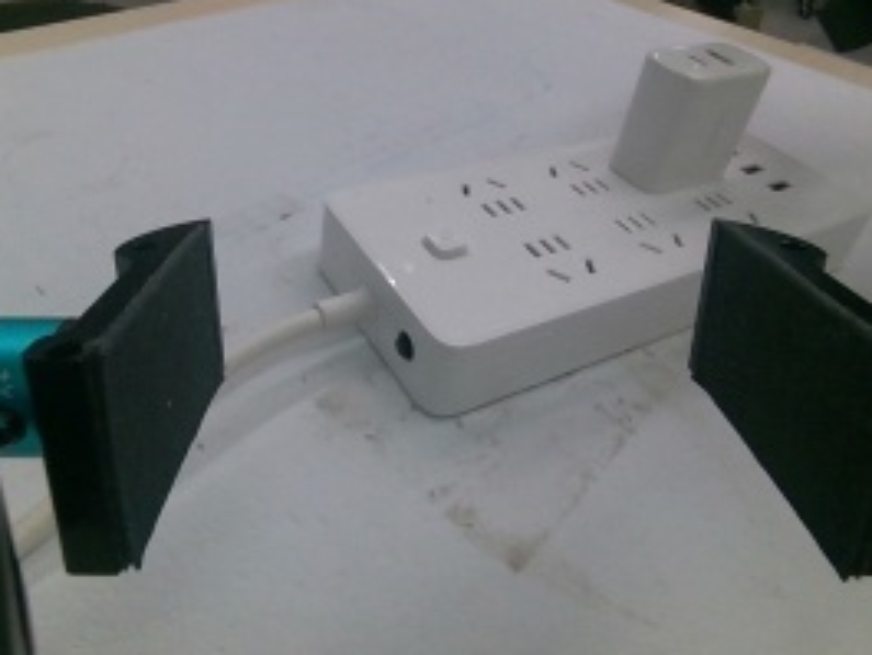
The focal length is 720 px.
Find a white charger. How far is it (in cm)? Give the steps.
Location: (702, 80)
Opposite edges: (657, 192), (717, 43)
Span in pixels = √((717 - 657)² + (192 - 43)²) = 161 px
True span ≈ 6.2 cm
Distance from the camera = focal length × true span / span in pixels = 720 × 6.2 / 161 = 27.7 cm
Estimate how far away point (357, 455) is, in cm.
20.0
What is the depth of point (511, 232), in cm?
24.6
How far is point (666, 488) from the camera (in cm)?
20.3
